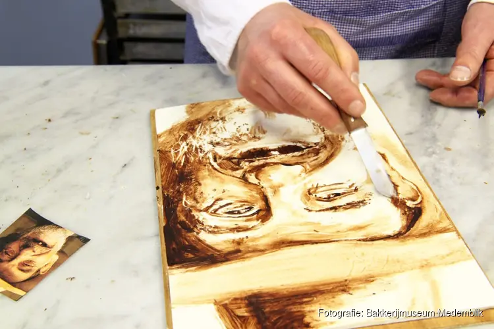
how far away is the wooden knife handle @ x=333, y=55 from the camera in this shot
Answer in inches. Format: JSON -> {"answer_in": 25.7}
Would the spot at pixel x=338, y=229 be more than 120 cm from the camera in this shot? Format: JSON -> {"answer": false}
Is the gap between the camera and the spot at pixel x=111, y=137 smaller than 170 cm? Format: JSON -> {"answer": true}
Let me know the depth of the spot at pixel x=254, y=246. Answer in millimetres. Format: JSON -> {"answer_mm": 612}
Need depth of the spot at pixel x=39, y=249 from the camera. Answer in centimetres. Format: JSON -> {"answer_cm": 63.0}
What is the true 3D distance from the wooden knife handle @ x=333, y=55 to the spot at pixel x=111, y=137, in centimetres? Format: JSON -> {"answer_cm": 26.1}
